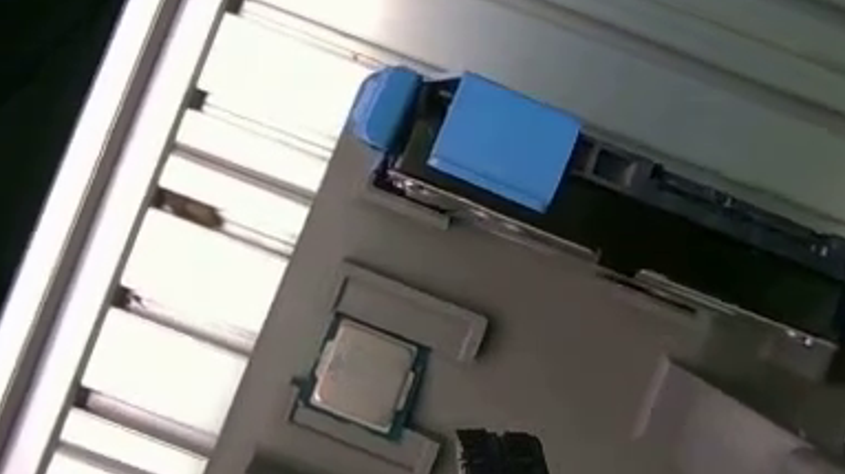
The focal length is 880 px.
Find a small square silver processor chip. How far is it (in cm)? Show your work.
Position in the image: (362, 380)
Edges: (321, 359), (410, 393)
Span in the image = √((410 - 321)² + (393 - 359)²) = 95 px
Physical span ≈ 3.4 cm
Depth = focal length · physical span / span in the image = 880 · 3.4 / 95 = 31.5 cm
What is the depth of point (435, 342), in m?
0.314
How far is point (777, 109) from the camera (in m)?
0.339
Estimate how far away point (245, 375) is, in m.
0.320
